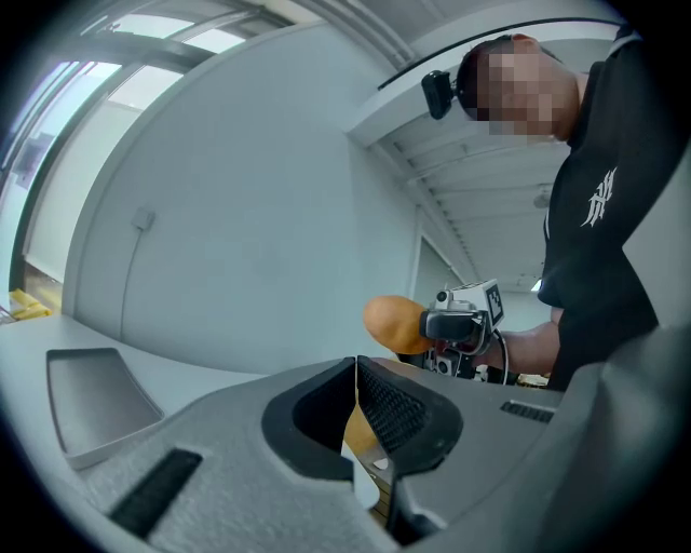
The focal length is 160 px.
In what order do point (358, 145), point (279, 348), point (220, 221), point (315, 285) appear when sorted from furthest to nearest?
point (358, 145)
point (315, 285)
point (279, 348)
point (220, 221)

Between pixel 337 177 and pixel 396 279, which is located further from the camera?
pixel 396 279

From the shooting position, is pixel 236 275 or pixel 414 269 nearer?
pixel 236 275

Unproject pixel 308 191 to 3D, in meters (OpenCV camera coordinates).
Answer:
(-0.239, -0.516, 0.916)

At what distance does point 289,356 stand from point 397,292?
112.2cm

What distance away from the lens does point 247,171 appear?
68.6 cm

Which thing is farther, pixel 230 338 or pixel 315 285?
pixel 315 285

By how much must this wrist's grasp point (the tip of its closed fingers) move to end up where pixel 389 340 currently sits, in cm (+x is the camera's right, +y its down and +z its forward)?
(3.7, 1.7, 5.7)

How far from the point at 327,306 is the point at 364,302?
337 millimetres

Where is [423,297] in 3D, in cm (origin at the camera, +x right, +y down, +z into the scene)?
(114.5, 32.3, 230.1)

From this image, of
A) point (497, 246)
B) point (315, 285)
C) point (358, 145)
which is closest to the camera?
point (315, 285)

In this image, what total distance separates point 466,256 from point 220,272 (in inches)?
156.52

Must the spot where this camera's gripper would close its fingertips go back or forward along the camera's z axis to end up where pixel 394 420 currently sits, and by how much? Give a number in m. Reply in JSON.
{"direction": "back", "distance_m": 0.045}

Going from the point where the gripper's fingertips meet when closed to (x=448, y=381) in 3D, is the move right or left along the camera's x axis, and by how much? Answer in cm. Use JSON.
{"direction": "right", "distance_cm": 4.4}

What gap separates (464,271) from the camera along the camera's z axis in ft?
10.827

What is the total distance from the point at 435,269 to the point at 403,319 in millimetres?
2828

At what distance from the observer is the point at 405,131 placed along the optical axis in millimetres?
1186

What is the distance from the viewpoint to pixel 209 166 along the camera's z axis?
56.4 cm

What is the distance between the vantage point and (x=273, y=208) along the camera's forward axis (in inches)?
31.21

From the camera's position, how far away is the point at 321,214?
38.66 inches

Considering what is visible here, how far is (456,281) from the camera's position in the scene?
3437mm

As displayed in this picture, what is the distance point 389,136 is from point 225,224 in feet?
5.346

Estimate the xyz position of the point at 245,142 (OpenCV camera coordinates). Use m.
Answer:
(-0.556, -0.734, 0.653)

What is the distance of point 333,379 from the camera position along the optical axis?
7.9 centimetres

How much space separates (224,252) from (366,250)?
3.103ft

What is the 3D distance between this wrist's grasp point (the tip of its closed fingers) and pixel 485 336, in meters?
0.199

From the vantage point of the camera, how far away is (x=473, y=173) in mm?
1357
